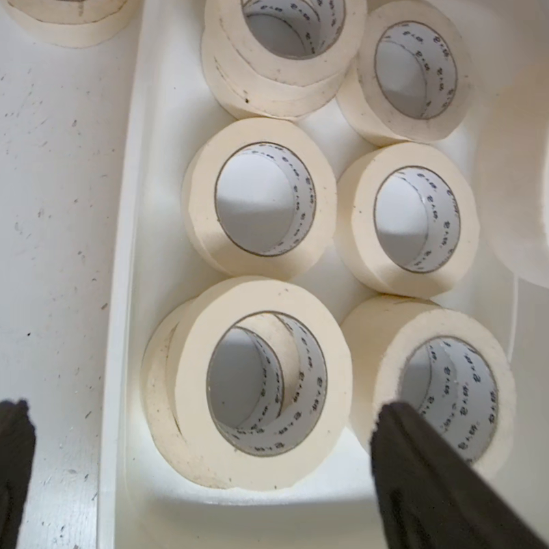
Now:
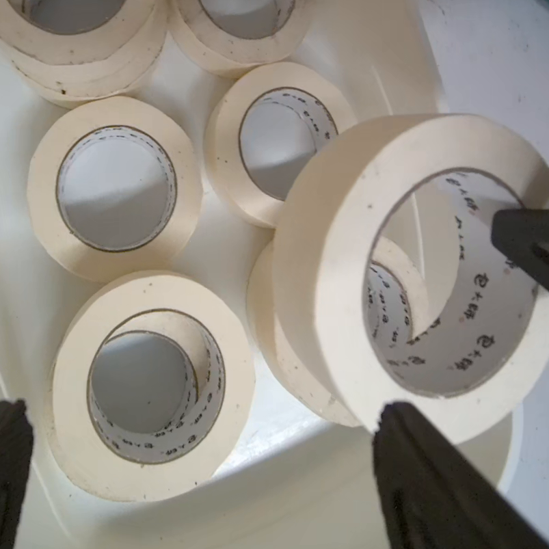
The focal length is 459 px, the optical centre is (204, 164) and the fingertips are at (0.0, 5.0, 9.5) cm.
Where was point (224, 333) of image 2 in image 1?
[334, 359]
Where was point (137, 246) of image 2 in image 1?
[266, 255]
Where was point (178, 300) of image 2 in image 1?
[305, 313]
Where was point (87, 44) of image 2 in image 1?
[292, 69]
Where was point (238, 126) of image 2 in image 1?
[378, 186]
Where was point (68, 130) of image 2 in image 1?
[242, 133]
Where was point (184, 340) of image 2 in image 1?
[283, 355]
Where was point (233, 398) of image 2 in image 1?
[326, 422]
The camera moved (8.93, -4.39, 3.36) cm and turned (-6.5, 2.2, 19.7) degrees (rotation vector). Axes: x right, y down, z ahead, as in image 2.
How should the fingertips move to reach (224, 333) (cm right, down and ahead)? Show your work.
Same point in image 1: (334, 359)
Lens distortion: small
Without the rotation = (334, 359) rotated by (6.5, -2.2, -19.7) degrees = (358, 250)
Disparity in x = 358 - 224 = 134 px
Pixels from centre = 358 - 204 = 154 px
Depth = (focal length * move right - pixels from centre * move ahead) / disparity = (459 * 8.93 - 154 * 3.36) / 134 = (4098.87 - 517.44) / 134 = 3581.43 / 134 = 26.7 cm
Right of the camera ~ 1.2 cm
Down from the camera ~ 9.2 cm
Offset = (right, down, depth) - fingertips = (1.2, 9.2, 26.7) - (0.0, 5.0, 9.5) = (1.2, 4.2, 17.2) cm
Would the fingertips close on that exact spot? no
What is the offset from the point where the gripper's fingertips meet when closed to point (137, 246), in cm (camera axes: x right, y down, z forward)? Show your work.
Same point in image 1: (266, 255)
Lens distortion: small
Without the rotation = (266, 255) rotated by (6.5, -2.2, -19.7) degrees = (265, 180)
Disparity in x = 265 - 137 = 128 px
Pixels from centre = 265 - 204 = 61 px
Depth = (focal length * move right - pixels from centre * move ahead) / disparity = (459 * 8.93 - 61 * 3.36) / 128 = (4098.87 - 204.96) / 128 = 3893.91 / 128 = 30.4 cm
Right of the camera ~ -4.5 cm
Down from the camera ~ 5.1 cm
Offset = (right, down, depth) - fingertips = (-4.5, 5.1, 30.4) - (0.0, 5.0, 9.5) = (-4.5, 0.1, 20.9) cm
Would the fingertips close on that exact spot? no
